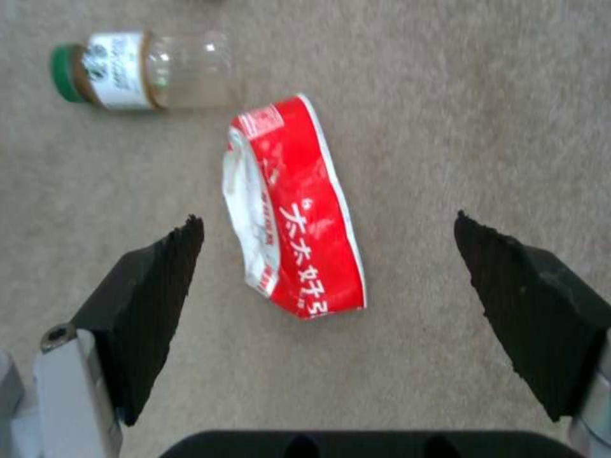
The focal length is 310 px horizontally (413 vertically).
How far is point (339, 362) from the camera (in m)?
0.28
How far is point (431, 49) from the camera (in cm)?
33.4
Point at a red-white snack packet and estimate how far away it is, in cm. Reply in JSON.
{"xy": [285, 199], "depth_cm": 27.2}
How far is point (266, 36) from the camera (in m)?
0.34
